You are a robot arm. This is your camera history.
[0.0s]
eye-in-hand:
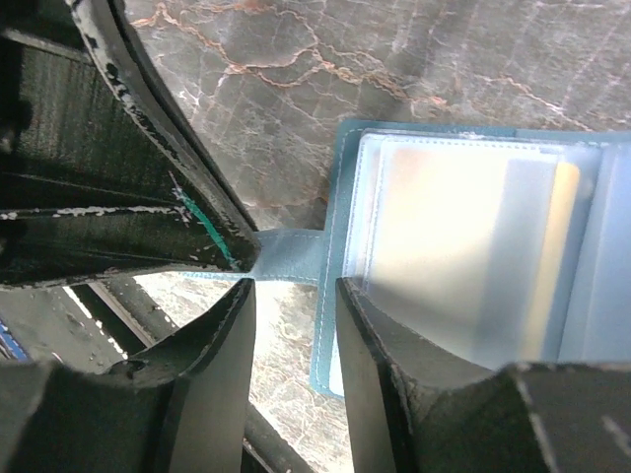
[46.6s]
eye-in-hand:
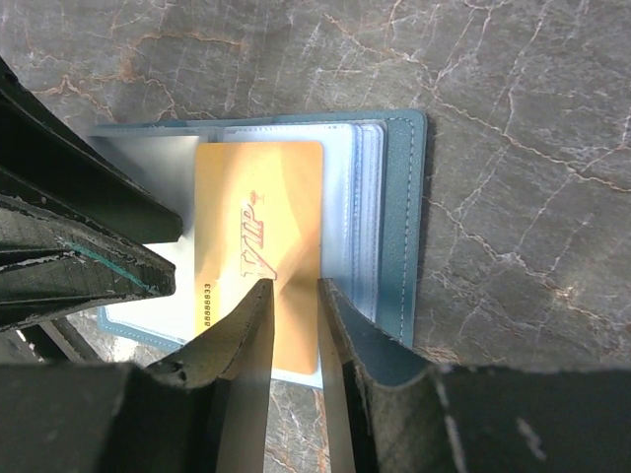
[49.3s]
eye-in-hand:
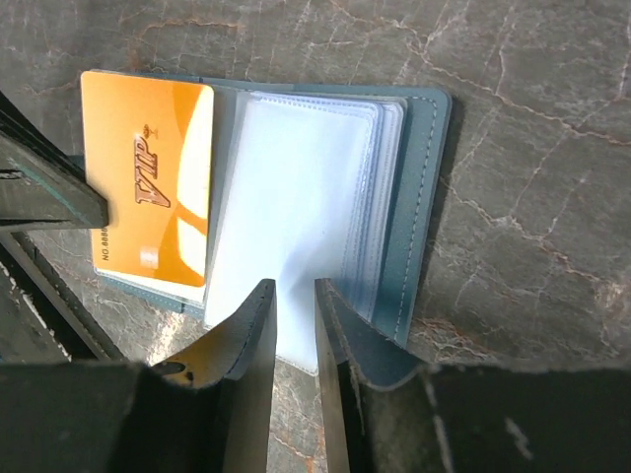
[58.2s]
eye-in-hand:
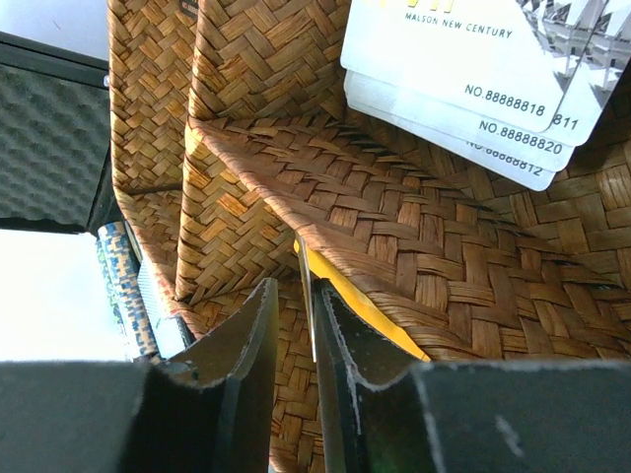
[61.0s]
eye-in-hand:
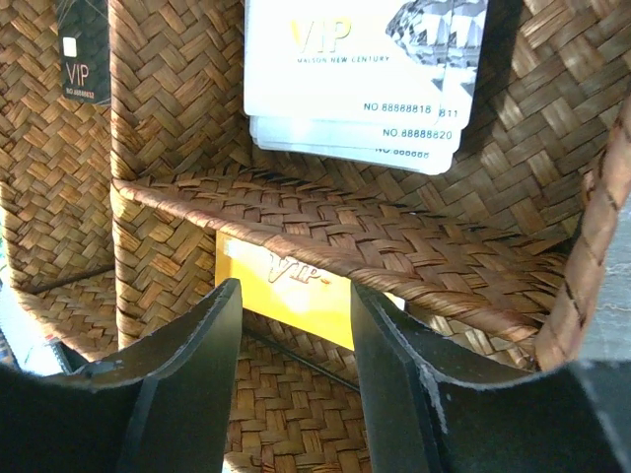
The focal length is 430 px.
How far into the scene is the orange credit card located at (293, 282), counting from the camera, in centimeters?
19.2 cm.
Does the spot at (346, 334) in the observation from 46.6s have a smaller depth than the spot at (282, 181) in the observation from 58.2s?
Yes.
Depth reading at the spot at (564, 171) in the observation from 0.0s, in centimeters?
12.2 cm.
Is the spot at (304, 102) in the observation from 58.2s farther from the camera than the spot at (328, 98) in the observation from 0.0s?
Yes.
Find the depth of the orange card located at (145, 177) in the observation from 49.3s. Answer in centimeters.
17.2 cm.
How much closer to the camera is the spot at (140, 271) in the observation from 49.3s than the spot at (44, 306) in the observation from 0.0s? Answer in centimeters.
4.6 cm.
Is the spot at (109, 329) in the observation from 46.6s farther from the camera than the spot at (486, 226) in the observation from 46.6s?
Yes.
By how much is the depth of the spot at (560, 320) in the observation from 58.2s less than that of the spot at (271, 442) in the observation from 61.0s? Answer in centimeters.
6.2 cm.
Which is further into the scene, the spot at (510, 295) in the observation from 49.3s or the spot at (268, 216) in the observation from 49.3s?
The spot at (268, 216) in the observation from 49.3s.
